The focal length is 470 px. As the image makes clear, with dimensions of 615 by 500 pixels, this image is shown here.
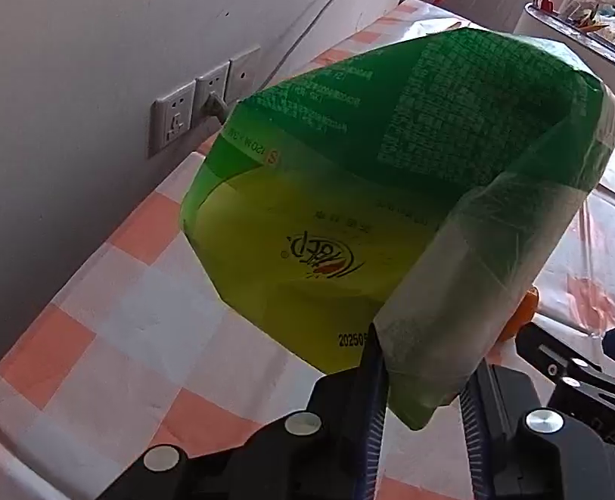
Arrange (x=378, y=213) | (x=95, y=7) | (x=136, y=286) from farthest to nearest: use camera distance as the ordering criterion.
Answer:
(x=95, y=7) → (x=136, y=286) → (x=378, y=213)

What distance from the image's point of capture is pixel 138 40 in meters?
0.476

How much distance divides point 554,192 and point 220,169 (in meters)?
0.084

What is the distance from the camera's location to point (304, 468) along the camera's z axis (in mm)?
75

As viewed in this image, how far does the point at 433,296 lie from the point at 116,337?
8.00 inches

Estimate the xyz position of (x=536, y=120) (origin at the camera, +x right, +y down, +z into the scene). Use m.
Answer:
(0.049, -0.028, 0.089)

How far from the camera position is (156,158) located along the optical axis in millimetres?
648

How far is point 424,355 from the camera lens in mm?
95

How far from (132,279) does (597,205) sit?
0.466 metres

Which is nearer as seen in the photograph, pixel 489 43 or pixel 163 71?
pixel 489 43

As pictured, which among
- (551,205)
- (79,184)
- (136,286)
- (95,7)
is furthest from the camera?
(79,184)

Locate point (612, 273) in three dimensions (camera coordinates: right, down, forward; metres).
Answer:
(0.281, 0.026, 0.366)

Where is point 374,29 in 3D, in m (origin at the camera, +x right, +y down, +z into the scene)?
(0.087, -0.320, 0.620)

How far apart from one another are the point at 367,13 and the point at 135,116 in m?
0.847

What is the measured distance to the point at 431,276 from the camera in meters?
0.095

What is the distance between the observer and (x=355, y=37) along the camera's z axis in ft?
1.922

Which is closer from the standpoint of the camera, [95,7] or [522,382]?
[522,382]

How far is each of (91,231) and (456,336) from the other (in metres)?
0.587

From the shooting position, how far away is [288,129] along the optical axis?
0.110m

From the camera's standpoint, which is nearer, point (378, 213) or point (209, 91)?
point (378, 213)

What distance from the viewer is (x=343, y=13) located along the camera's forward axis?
39.01 inches

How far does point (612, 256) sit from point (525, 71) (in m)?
0.391

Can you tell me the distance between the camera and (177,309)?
264 millimetres
